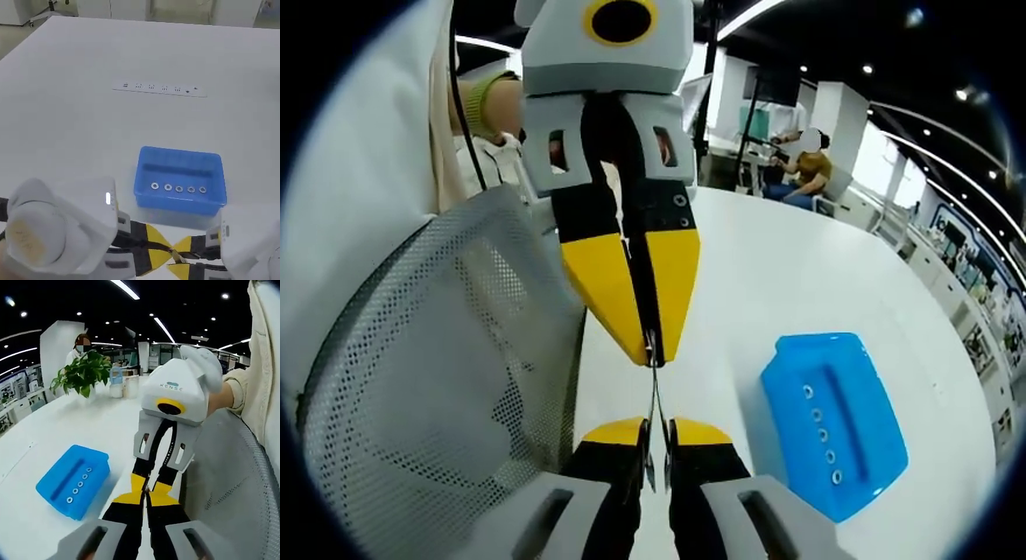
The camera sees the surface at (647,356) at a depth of 3.2 inches.
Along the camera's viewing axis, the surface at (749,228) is 18.6 inches out.
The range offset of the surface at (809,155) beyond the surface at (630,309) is 56.6 inches.
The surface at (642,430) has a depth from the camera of 3.4 inches.
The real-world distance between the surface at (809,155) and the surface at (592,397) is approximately 90.2 inches.
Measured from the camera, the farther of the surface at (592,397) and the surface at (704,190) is the surface at (704,190).
